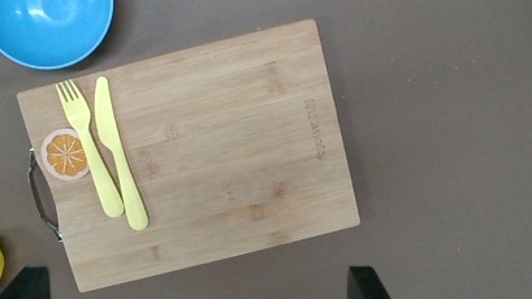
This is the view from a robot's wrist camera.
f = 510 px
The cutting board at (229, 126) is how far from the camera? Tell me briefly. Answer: 54.5cm.
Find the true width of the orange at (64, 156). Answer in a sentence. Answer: I'd estimate 4.8cm.
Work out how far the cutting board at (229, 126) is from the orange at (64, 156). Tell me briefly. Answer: Best guess: 18.1cm.
